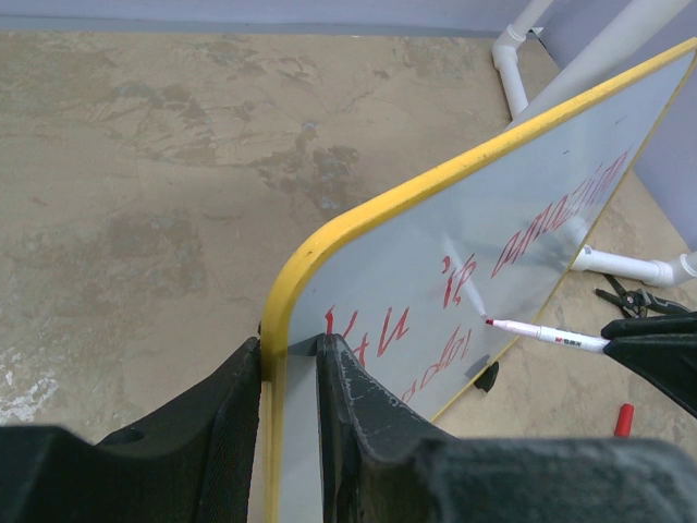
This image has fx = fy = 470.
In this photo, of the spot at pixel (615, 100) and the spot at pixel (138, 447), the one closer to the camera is the spot at pixel (138, 447).
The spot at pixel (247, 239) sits 41.8 cm from the camera.
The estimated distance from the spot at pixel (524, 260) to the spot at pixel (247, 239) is 23.6 cm.
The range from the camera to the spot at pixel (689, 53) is 28.9 cm.
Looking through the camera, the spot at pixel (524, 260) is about 28.9 cm away.
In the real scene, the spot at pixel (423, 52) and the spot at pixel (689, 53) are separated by 43.7 cm, point to point.
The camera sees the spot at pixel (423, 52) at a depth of 67.7 cm.
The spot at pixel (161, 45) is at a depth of 48.2 cm.
